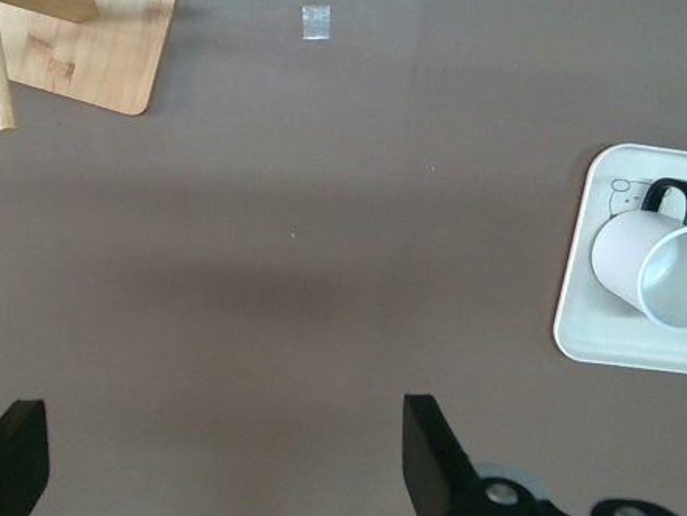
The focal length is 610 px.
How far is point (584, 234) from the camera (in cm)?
58.1
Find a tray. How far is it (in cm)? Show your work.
Location: (598, 331)
Endpoints: (655, 368), (679, 151)
Apparent span = sqrt((679 - 655)^2 + (368 - 151)^2) = 218 px
Actual span: about 22.0 cm
Distance from the camera = focal length * actual span / apparent span = 610 * 22.0 / 218 = 61.6 cm
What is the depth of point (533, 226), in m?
0.580
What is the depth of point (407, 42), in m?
0.548
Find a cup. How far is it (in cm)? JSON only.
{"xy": [683, 270], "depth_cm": 57.6}
